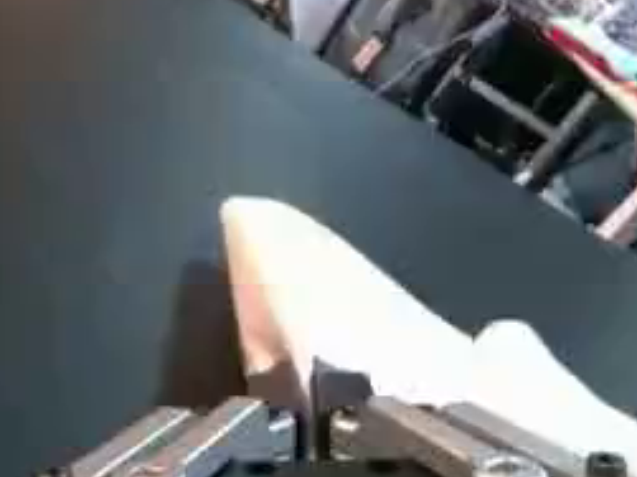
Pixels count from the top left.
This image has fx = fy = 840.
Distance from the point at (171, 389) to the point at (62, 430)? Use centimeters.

4.0

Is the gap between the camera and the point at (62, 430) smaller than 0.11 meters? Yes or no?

No

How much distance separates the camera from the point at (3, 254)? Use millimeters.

239

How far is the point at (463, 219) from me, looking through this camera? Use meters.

0.495

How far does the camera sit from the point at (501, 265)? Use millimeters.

474

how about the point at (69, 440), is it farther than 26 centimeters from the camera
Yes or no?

No

